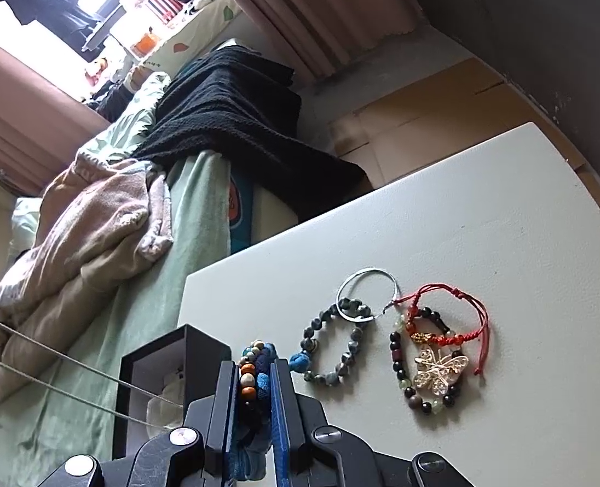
### Is a black box visible? (yes/no)
Yes.

### The point at (x=145, y=285) is it farther from camera than the point at (x=255, y=415)? (yes/no)
Yes.

### Locate the white table with one point. Write "NOT_FOUND" for anything that's not in the picture.
(x=491, y=215)

### Give the pixel coordinates of a gold butterfly brooch. Write "NOT_FOUND" for anything that's not in the picture.
(x=436, y=368)

### Please estimate how far the point at (x=369, y=104) lies from the point at (x=250, y=52). No need to be exact. Spell it out.
Four hundred eighty-three millimetres.

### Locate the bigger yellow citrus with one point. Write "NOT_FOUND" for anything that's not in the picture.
NOT_FOUND

